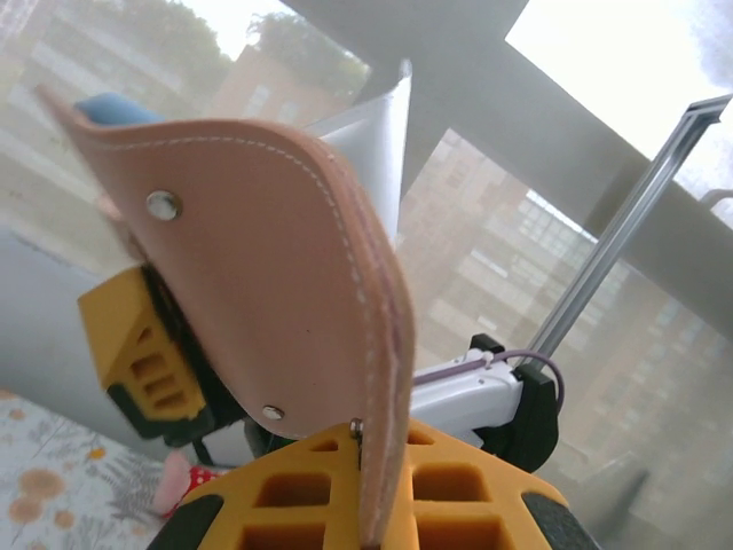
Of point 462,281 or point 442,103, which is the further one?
point 462,281

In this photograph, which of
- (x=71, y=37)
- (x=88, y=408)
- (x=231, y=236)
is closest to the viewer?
(x=231, y=236)

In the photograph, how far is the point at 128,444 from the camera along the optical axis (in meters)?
0.691

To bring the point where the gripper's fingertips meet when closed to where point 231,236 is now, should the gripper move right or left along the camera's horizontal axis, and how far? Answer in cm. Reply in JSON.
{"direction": "left", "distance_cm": 2.9}

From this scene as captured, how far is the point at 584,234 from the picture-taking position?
0.808 metres

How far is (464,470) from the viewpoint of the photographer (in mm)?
70

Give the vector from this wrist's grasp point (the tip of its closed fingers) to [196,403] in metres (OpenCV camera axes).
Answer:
(-0.062, 0.012, 0.071)

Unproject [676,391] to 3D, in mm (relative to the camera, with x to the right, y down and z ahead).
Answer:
(641, 236, 909)

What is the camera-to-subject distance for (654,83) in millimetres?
752

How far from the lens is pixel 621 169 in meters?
0.787

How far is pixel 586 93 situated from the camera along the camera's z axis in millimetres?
752

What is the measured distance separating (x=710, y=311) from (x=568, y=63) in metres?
0.561

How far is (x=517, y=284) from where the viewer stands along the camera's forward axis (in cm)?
81.5

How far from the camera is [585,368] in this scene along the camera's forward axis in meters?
0.868

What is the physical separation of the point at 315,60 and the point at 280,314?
2.249 ft

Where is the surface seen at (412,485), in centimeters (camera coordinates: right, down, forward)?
(0.8, 3.3, 7.0)

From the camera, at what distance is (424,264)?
78.5 centimetres

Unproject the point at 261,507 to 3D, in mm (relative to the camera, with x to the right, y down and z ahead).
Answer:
(-14, 32, 61)

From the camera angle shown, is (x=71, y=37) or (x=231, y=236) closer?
(x=231, y=236)

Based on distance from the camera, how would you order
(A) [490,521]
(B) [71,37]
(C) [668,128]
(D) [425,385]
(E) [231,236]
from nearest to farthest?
(A) [490,521], (E) [231,236], (D) [425,385], (B) [71,37], (C) [668,128]

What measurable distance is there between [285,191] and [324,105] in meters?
0.683

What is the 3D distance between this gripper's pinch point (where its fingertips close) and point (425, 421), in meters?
0.295

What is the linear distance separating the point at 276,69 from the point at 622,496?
1.081 metres

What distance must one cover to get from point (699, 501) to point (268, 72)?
1229 millimetres

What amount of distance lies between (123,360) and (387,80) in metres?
0.679

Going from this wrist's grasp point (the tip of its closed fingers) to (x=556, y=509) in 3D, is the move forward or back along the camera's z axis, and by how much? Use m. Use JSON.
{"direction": "back", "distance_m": 0.035}

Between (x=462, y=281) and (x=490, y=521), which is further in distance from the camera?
(x=462, y=281)
